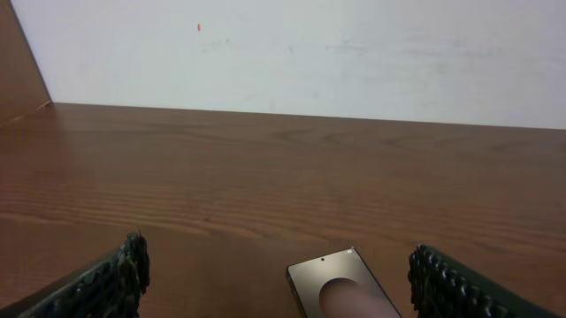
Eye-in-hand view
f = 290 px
<question>Guess how far the phone is from the lens. No need to be exact. Say it as you would aloud.</question>
<answer>Twenty-six centimetres</answer>
<question>Which one, up or down in the camera frame, makes the tool point straight at the phone?</question>
<answer>Down</answer>
